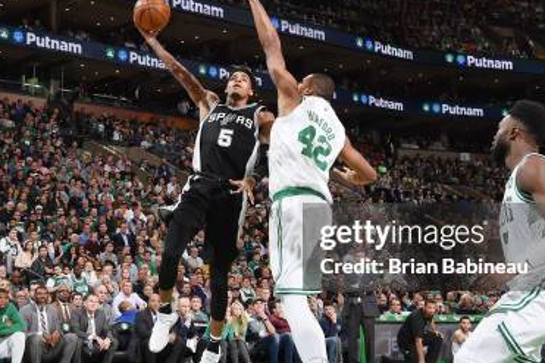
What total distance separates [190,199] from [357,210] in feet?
71.7

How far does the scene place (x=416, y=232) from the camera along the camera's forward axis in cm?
3001

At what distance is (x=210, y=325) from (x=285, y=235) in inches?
77.4

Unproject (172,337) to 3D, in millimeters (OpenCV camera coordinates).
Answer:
(-1453, 2261, 13680)

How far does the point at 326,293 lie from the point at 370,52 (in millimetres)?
20280

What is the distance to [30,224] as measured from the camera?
1828 cm

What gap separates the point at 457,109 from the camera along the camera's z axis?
41377 millimetres

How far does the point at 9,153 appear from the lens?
22.1 m

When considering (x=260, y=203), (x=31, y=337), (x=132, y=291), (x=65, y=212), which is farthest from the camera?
(x=260, y=203)

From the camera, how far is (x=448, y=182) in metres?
38.8

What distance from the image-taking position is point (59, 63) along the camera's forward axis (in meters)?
31.7

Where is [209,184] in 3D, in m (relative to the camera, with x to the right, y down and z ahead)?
(-0.48, 0.02, 7.17)

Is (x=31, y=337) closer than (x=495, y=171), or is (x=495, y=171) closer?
(x=31, y=337)

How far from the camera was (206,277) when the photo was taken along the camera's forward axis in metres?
17.0

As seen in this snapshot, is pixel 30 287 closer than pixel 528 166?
No

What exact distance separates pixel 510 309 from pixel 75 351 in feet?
30.5

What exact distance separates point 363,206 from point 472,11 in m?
19.3

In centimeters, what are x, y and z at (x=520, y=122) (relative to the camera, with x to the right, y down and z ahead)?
(126, -30, 484)

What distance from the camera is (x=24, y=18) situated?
32.6 m

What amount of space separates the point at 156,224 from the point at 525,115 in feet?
55.6

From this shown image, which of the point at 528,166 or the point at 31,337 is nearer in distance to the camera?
the point at 528,166

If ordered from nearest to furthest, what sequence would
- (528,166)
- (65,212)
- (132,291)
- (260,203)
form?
(528,166)
(132,291)
(65,212)
(260,203)

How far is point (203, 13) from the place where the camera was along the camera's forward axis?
32.3 m
